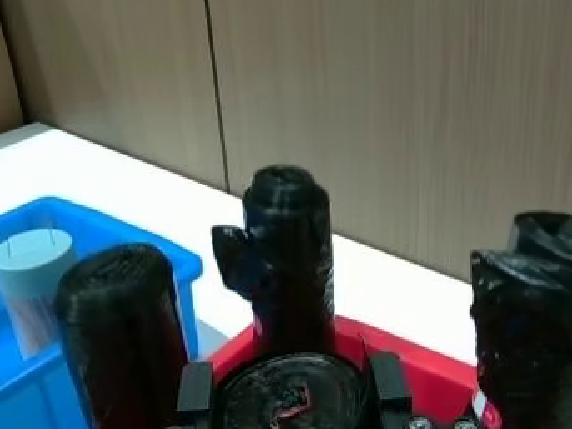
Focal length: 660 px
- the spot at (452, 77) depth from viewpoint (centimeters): 44
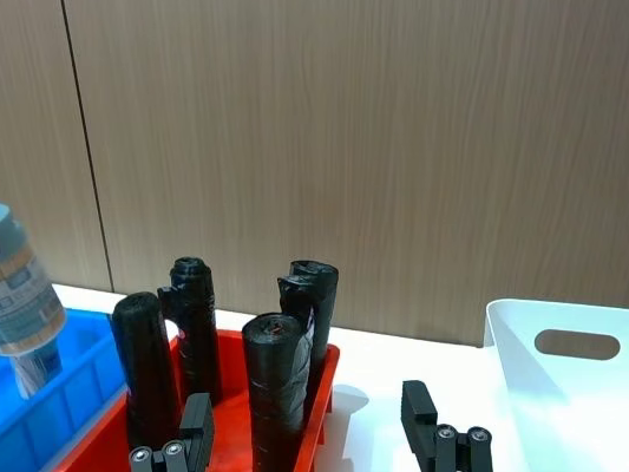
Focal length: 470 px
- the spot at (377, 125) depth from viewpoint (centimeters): 56
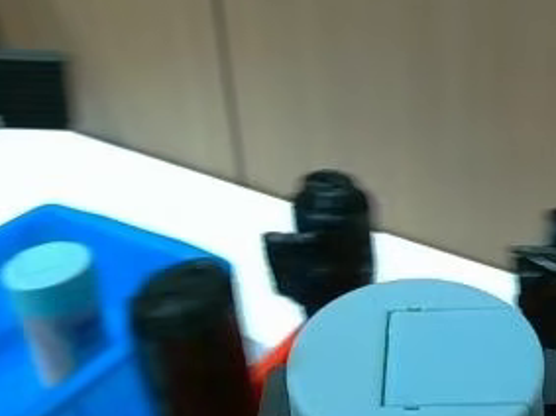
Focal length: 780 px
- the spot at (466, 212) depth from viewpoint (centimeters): 57
